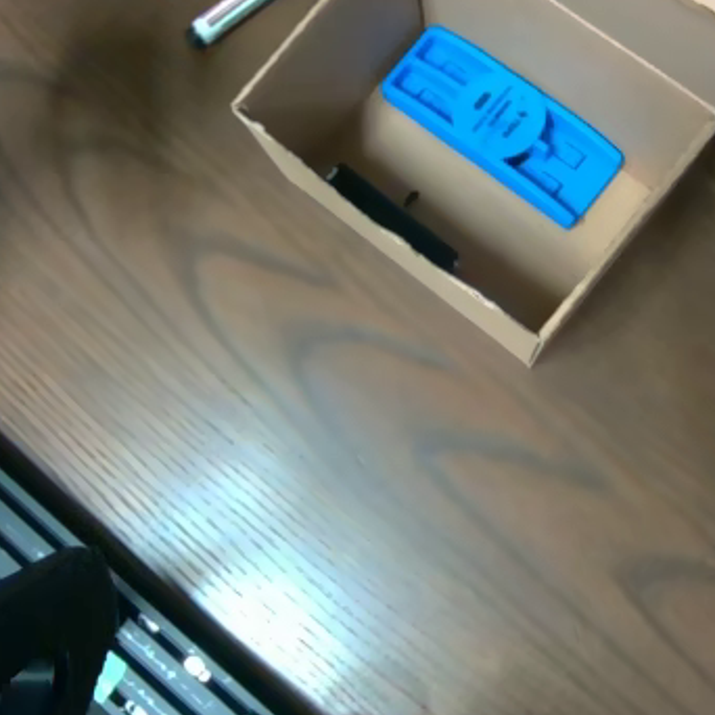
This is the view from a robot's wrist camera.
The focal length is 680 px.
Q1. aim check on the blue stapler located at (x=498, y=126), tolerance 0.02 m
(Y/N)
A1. N.

